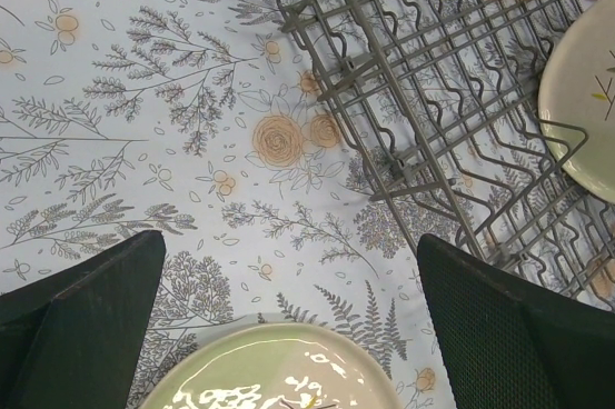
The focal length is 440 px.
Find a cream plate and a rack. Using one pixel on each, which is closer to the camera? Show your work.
Cream plate: at (274, 388), depth ~ 29.3 cm
Rack: at (429, 21), depth ~ 38.8 cm
Compare the depths: 29.3 < 38.8
Closer to the camera: cream plate
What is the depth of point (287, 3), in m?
0.34
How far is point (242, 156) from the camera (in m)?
0.31
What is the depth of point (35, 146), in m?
0.26
